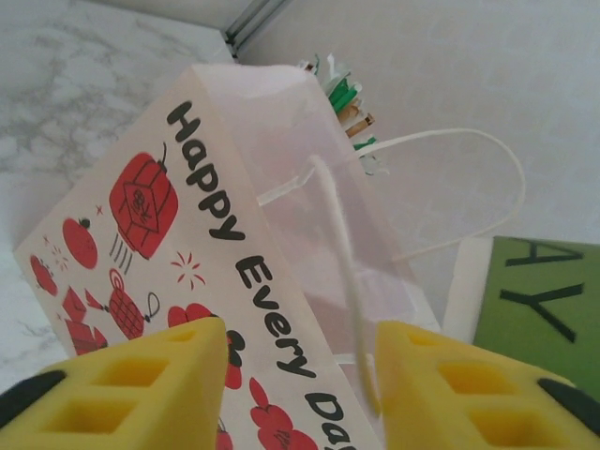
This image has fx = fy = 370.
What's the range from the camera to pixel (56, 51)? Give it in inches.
Around 15.9in.
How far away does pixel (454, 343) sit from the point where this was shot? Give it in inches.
I'd say 3.0in.
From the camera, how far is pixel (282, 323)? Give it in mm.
Pixel (282, 323) sits about 166mm away.
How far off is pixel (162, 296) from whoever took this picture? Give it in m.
It's roughly 0.208m from the lens.
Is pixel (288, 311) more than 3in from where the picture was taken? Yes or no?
yes
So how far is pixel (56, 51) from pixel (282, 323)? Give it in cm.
My estimate is 42.5cm.
